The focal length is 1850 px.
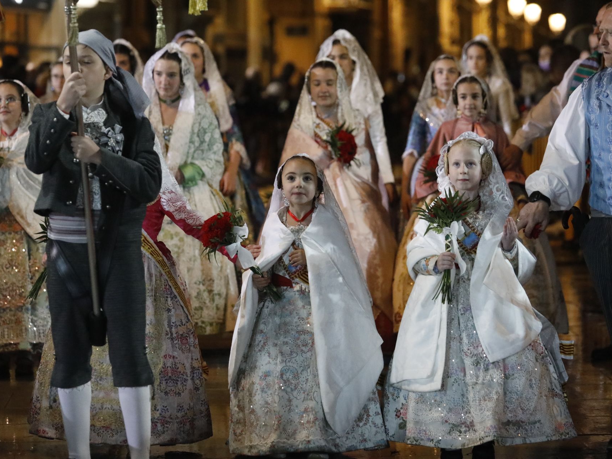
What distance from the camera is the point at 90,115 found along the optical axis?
7646 mm

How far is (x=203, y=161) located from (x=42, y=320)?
1875mm

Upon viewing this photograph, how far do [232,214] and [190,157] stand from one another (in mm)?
4666

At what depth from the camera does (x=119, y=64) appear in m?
14.8

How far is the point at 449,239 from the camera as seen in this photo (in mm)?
8849

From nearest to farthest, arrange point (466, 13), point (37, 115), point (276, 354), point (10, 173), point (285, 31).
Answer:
point (37, 115), point (276, 354), point (10, 173), point (285, 31), point (466, 13)

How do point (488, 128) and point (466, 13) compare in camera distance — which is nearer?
point (488, 128)

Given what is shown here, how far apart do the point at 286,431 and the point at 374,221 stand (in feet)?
15.8

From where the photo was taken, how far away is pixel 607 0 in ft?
131

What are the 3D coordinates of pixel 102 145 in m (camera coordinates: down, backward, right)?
(-0.35, -7.65, -0.84)

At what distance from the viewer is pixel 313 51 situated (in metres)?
47.8

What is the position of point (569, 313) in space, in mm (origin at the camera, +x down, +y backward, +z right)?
(717, -15847, 2256)

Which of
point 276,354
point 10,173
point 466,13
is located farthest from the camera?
point 466,13

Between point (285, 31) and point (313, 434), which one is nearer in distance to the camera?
point (313, 434)

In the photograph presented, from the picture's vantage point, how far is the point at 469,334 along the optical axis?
870 centimetres

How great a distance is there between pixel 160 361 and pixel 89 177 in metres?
1.65

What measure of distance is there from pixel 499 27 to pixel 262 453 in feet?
173

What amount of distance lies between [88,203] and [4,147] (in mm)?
5062

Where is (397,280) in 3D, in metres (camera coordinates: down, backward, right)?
(0.36, -12.92, 0.64)

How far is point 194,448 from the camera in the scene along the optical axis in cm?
920

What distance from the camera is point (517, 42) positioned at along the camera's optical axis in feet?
203

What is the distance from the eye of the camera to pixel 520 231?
477 inches

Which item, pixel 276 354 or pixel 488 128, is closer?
pixel 276 354
